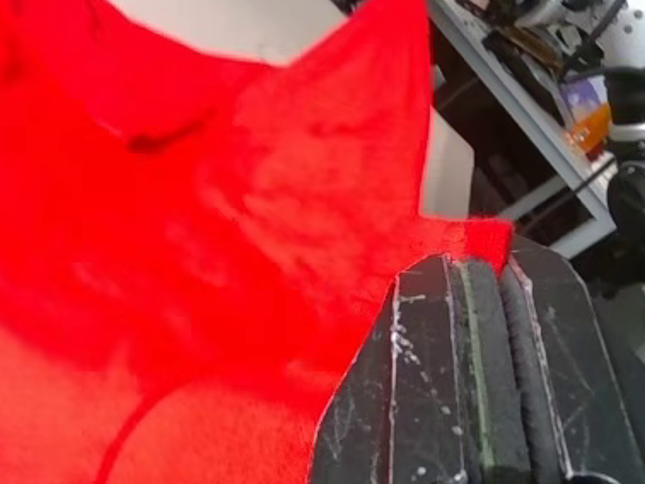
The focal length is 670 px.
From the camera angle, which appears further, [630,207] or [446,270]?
[630,207]

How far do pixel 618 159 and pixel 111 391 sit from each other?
0.376 m

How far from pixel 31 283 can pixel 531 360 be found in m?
0.213

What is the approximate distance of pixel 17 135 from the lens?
0.279 meters

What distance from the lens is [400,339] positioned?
0.068 meters

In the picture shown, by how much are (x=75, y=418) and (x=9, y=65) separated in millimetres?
165

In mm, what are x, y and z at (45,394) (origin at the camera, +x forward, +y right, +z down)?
(219, -85, 47)

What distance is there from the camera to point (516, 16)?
0.415 metres

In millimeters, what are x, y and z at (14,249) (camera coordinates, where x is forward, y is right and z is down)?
(246, -105, 3)

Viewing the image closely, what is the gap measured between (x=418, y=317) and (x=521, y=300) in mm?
12

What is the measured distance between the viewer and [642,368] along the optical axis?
0.212 feet

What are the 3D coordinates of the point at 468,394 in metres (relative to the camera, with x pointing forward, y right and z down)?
(0.063, 0.014, 0.014)

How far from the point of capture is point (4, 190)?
10.18 inches

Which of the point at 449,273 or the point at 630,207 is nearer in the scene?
the point at 449,273

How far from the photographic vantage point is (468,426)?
0.060 m

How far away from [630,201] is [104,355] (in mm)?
360

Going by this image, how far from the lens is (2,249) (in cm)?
24.2

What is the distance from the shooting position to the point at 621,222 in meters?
0.458

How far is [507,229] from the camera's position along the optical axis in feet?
0.320
